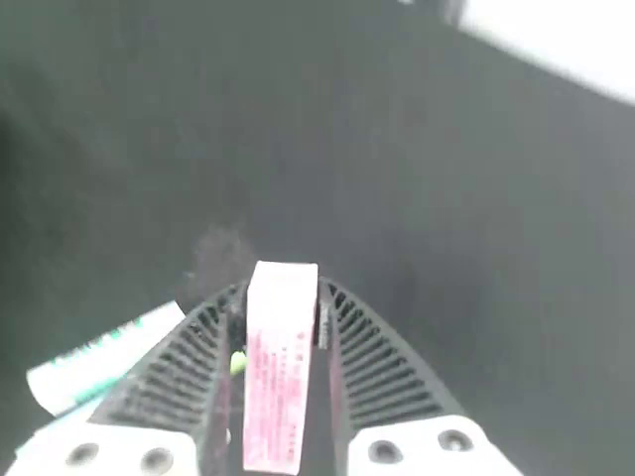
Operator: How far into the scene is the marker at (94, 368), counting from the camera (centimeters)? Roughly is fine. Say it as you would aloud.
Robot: twenty-five centimetres
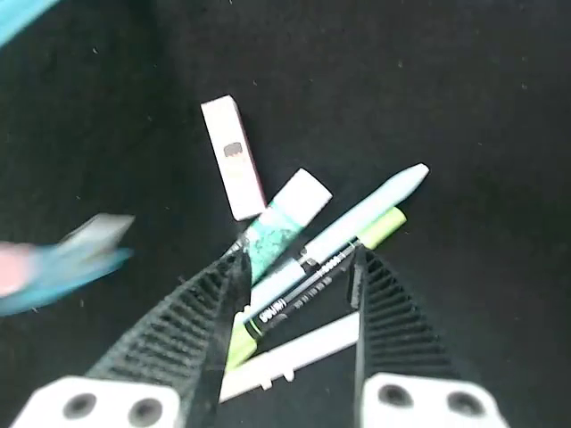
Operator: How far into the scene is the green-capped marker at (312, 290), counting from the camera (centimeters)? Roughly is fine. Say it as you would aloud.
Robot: twenty-two centimetres
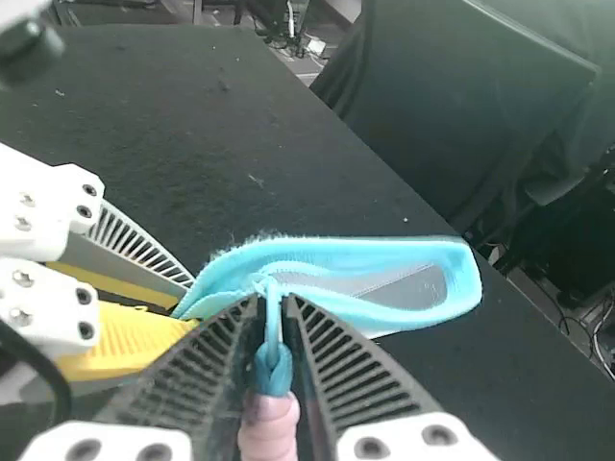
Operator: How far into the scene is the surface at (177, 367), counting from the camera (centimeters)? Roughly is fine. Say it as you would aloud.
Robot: ten centimetres
